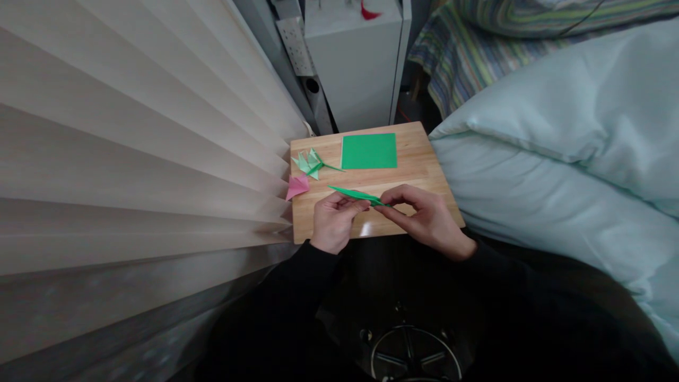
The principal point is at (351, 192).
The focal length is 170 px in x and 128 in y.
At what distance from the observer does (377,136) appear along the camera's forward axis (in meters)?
0.484

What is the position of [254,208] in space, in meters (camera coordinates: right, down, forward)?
(-0.201, 0.044, 0.347)

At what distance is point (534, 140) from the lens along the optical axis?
0.289 meters

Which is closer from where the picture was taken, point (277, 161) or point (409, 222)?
point (409, 222)

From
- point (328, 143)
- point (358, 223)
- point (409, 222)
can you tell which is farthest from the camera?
point (328, 143)

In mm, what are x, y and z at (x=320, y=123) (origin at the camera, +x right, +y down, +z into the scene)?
(-153, -447, 808)

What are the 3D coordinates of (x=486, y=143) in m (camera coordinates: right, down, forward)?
(0.296, -0.146, 0.373)

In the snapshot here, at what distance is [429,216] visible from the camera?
20.4cm

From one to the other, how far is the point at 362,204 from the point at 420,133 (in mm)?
382

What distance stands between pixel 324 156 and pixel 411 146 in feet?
0.802

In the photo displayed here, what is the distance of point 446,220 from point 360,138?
39.0 centimetres

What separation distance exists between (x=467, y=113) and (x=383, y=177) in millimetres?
251

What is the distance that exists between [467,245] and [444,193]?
23.3 centimetres

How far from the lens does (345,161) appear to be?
1.539 feet

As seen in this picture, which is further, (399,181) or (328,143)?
(328,143)

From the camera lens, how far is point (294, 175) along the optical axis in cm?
47.4

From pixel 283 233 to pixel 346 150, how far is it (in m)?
0.376

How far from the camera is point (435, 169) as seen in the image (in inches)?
17.06

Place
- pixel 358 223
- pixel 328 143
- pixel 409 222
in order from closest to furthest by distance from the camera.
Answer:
1. pixel 409 222
2. pixel 358 223
3. pixel 328 143

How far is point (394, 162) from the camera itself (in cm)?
45.4

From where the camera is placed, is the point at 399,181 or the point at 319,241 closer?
the point at 319,241

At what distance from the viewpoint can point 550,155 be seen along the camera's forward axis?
0.965 feet

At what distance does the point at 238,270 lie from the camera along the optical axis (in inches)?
11.91
